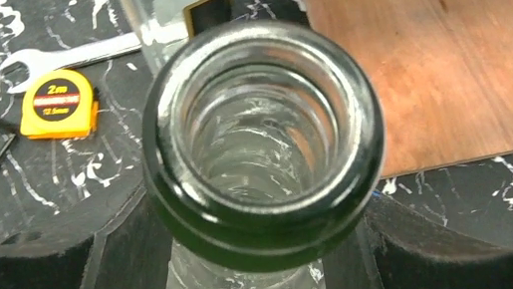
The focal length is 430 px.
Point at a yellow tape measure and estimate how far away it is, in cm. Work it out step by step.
Pixel: (59, 101)
Edges: (23, 105), (98, 103)
Size in pixels = √((98 - 23)² + (105 - 103)²) = 75 px
Real size ≈ 5.9 cm
Distance = focal length × real size / size in pixels = 430 × 5.9 / 75 = 33.8 cm
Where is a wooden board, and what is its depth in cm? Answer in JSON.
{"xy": [454, 44], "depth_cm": 38.8}
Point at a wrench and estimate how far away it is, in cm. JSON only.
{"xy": [41, 61], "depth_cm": 38.1}
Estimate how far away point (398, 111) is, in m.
0.361
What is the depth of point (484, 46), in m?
0.387
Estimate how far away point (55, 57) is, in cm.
38.5
